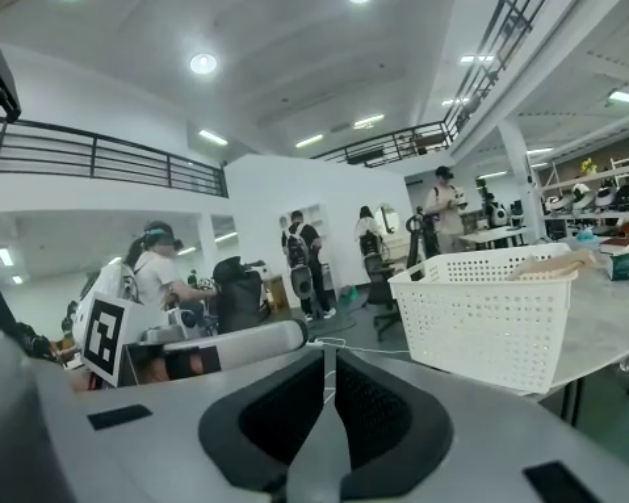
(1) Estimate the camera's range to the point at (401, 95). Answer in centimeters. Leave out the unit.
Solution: 510.0
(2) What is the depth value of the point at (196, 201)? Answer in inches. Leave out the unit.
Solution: 150.4
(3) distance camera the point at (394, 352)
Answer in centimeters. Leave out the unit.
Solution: 156.4
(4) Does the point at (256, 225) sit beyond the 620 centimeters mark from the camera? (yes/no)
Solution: no
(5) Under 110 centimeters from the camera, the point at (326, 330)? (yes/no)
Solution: no
